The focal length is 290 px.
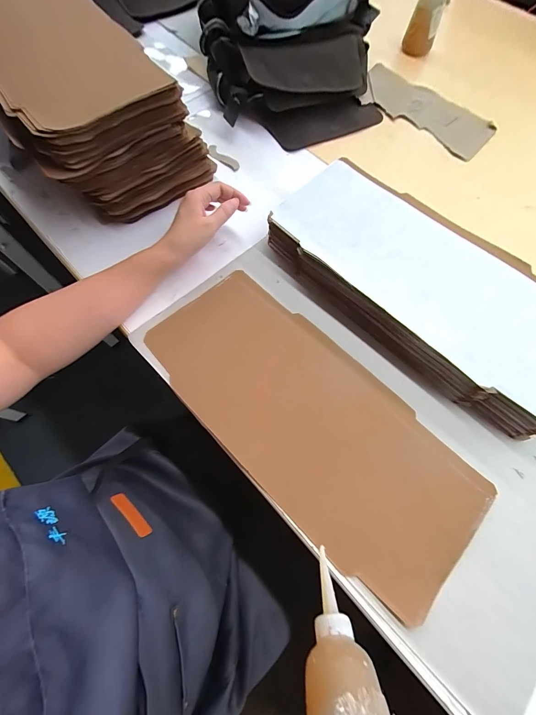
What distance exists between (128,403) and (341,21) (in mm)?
1259

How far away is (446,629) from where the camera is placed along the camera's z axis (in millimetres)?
281

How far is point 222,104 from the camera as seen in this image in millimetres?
569

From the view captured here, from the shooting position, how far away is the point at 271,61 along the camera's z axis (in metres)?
0.517

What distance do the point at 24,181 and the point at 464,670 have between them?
841mm

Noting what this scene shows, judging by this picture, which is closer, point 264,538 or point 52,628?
point 52,628

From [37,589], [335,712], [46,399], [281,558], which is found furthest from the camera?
[46,399]

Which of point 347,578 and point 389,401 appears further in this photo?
point 389,401

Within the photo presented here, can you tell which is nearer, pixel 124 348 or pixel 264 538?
pixel 264 538

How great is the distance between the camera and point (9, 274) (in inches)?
43.17

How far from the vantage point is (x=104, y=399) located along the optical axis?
1152mm

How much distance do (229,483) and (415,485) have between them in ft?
0.879

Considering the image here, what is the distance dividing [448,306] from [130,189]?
462 mm

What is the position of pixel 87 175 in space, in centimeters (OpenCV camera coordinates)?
(-23.4, -23.7, 37.9)

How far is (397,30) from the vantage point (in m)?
0.847

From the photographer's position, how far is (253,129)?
21.71 inches

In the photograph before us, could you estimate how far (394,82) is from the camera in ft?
2.084

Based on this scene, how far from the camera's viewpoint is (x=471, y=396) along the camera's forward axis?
349mm

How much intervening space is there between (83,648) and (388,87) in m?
0.976

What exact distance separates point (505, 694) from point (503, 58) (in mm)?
1158

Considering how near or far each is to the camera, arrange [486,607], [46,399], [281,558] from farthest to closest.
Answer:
1. [46,399]
2. [281,558]
3. [486,607]

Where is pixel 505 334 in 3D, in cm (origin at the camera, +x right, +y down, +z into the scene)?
(28.4, -2.7, 34.8)

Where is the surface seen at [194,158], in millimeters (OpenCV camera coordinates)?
(-113, -307, 451)
